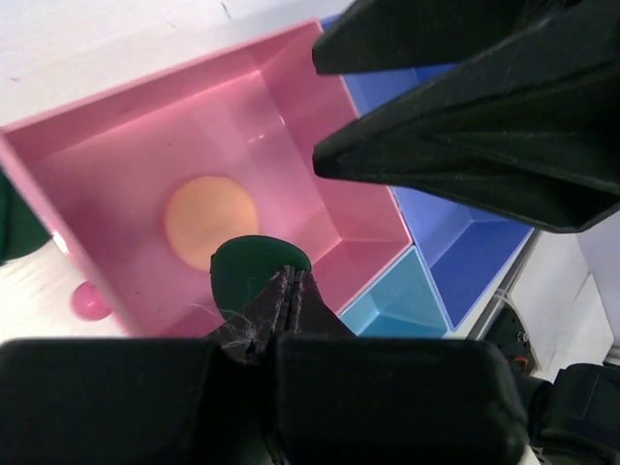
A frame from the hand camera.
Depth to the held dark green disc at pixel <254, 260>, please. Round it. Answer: about 15 cm
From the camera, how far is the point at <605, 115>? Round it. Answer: about 8 cm
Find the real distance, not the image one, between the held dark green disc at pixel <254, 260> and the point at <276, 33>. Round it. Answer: about 12 cm
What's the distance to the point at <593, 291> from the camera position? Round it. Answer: about 57 cm
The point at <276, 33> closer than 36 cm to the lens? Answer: yep
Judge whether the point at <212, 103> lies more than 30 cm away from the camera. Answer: nope
